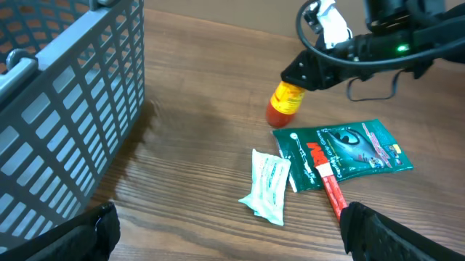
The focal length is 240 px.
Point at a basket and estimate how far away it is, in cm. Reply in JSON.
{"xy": [71, 40], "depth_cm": 18.7}
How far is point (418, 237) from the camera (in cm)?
6.5
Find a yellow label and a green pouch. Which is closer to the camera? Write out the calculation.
Yellow label: pixel (289, 93), depth ~ 44.5 cm
Green pouch: pixel (364, 152), depth ~ 50.7 cm
Depths: 44.5 < 50.7
Answer: yellow label
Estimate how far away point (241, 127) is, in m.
0.51
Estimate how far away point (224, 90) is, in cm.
56.3
